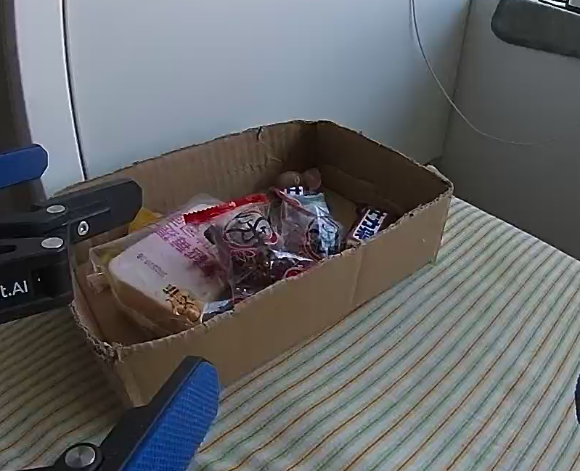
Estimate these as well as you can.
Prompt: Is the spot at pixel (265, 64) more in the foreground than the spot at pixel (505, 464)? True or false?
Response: False

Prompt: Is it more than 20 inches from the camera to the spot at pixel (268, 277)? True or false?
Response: False

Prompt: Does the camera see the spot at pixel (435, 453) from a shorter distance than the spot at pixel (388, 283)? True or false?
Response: True

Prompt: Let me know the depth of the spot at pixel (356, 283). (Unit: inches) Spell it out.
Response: Ten inches

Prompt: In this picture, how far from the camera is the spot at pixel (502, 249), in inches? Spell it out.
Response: Thirteen inches

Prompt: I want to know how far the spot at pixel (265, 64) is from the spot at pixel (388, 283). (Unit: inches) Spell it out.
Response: Ten inches

